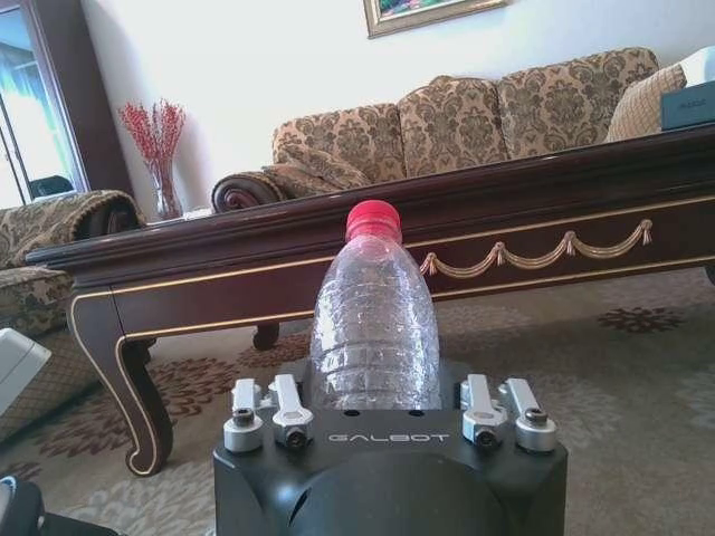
The camera depth at point (581, 80) is 7.1 feet.
In camera coordinates, point (513, 229) has a depth of 2.3 feet.
Relative to the camera, point (141, 317) sits at a depth of 2.8 feet.
